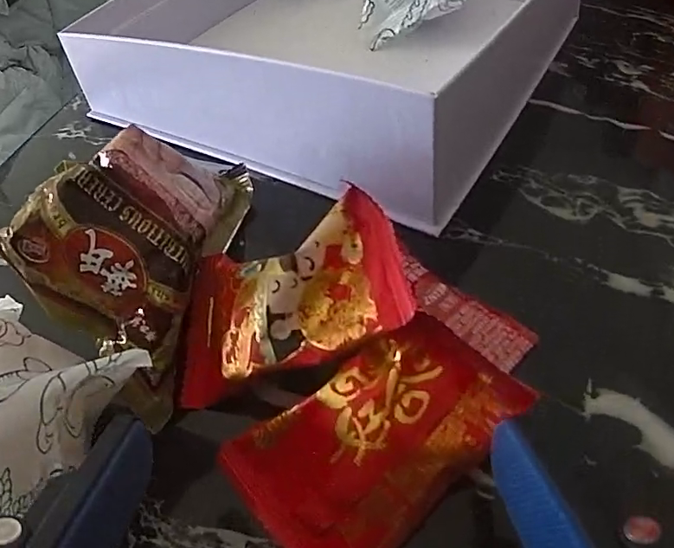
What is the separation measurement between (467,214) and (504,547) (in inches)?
4.82

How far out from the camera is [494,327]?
0.532 feet

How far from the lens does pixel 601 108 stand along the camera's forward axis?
0.234 meters

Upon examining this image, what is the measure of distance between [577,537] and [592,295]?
0.114m

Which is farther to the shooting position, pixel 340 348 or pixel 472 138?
pixel 472 138

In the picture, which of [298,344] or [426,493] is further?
[298,344]

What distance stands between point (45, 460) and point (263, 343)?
0.067 metres

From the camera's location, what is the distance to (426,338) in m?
0.137

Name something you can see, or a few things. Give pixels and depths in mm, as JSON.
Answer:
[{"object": "open white box", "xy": [291, 102], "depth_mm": 186}, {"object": "red packet", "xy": [377, 441], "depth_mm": 125}]

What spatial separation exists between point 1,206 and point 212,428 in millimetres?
193

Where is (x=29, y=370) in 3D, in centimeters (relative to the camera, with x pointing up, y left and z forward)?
(-2.6, 8.2, 12.4)

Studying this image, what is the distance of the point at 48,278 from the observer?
145 mm

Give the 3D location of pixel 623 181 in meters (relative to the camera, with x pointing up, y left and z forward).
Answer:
(0.039, -0.122, 0.201)

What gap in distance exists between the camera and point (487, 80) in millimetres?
181

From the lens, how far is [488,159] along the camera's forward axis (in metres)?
0.216

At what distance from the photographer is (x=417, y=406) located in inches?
5.05

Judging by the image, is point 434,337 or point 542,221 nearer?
point 434,337

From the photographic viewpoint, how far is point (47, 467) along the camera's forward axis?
0.371 ft
